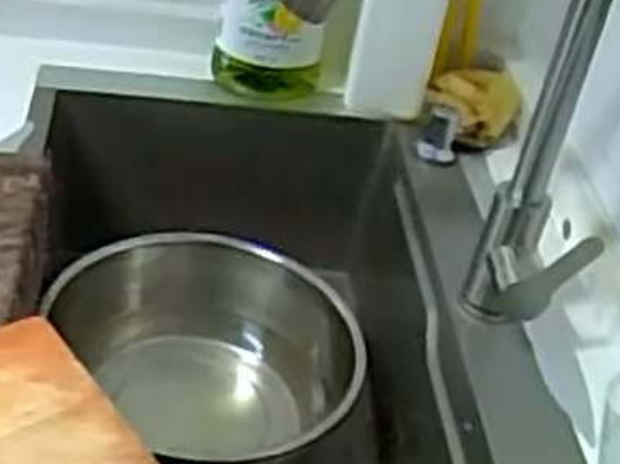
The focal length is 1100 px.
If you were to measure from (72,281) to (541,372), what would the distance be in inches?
17.71

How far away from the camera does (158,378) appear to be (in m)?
1.068

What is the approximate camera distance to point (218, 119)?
44.62 inches

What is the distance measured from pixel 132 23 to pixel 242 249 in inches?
10.87

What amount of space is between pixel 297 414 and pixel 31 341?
37.9cm

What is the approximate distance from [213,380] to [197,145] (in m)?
0.249

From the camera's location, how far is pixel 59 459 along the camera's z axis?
0.678 metres

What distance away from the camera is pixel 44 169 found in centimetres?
97.2

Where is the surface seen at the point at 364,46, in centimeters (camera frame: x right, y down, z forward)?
(5.7, -19.4, 113.9)

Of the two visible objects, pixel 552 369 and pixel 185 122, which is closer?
pixel 552 369

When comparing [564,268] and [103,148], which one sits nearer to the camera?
[564,268]

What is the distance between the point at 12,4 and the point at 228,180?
0.291 meters

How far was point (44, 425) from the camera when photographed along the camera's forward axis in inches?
27.34

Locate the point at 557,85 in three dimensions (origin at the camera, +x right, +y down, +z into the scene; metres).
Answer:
(0.185, -0.110, 0.825)

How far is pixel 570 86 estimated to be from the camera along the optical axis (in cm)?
82.2

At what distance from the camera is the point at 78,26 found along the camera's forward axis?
1.146m

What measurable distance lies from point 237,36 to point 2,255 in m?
0.372

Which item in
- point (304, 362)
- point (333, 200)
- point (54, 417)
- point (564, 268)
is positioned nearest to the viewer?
point (54, 417)

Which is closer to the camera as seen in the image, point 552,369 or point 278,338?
point 552,369

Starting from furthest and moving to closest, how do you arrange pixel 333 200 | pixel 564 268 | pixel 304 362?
pixel 333 200 > pixel 304 362 > pixel 564 268

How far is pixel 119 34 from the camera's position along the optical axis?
1149 millimetres

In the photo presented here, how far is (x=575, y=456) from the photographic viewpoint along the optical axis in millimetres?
802

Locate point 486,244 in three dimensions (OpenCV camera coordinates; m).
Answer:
(0.141, 0.009, 0.887)
